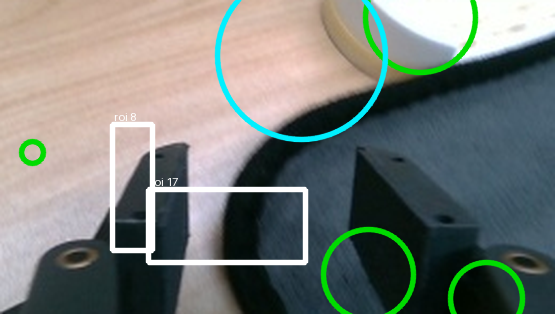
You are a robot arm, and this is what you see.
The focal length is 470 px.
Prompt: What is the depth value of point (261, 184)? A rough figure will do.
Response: 5 inches.

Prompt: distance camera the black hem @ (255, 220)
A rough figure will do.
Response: 5 inches.

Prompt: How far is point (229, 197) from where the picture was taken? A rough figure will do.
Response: 5 inches.

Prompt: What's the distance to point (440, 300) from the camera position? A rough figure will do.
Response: 3 inches.

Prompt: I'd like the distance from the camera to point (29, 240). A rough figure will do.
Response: 4 inches.

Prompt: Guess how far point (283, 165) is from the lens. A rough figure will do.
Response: 6 inches.

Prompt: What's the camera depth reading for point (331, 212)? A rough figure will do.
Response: 6 inches.

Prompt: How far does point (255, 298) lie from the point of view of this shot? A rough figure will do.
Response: 5 inches.

